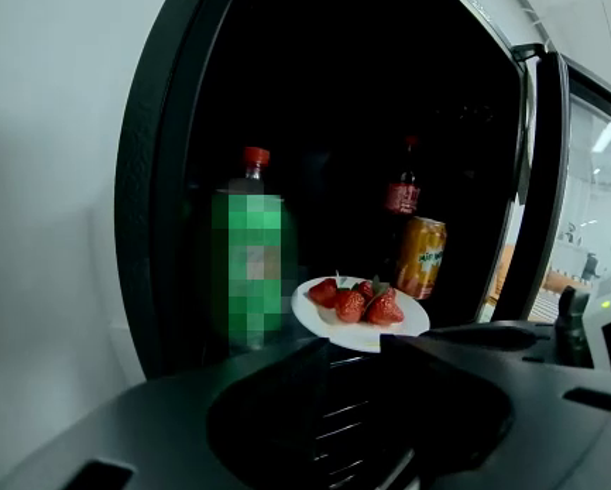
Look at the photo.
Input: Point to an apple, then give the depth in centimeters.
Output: I can't tell, because I don't see any apple.
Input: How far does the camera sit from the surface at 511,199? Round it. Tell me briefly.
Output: About 19 cm.
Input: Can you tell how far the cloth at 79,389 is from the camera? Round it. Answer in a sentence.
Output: This photo doesn't show any cloth.
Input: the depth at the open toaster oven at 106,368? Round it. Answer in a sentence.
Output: I don't see any open toaster oven in this image.
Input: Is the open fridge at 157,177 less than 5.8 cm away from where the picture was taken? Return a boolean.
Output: False
